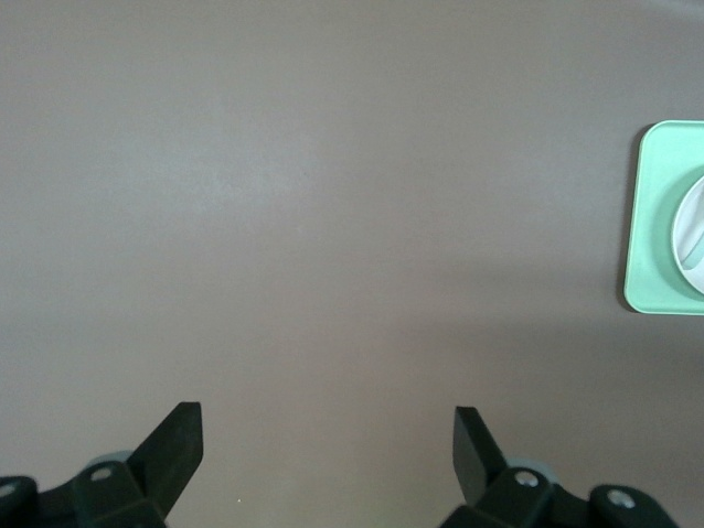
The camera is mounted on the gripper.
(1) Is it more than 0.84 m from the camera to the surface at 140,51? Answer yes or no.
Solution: no
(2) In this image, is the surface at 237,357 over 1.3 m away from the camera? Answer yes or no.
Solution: no
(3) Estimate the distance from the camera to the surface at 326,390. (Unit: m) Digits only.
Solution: 0.636
